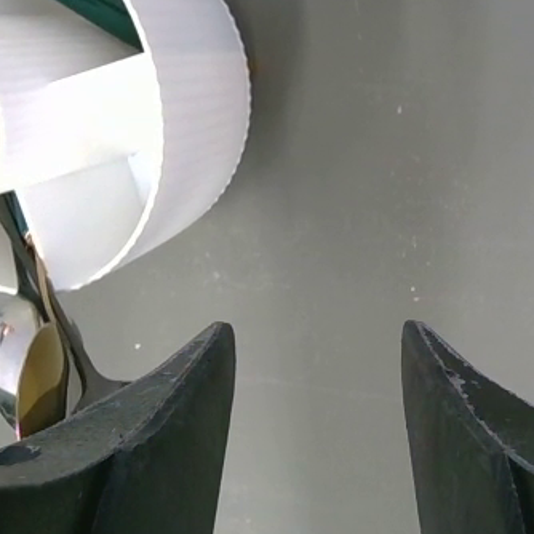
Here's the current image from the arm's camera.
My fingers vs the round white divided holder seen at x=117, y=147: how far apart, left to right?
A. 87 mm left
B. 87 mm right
A
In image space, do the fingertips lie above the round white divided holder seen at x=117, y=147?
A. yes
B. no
B
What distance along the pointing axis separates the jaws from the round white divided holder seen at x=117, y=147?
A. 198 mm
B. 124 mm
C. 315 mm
B
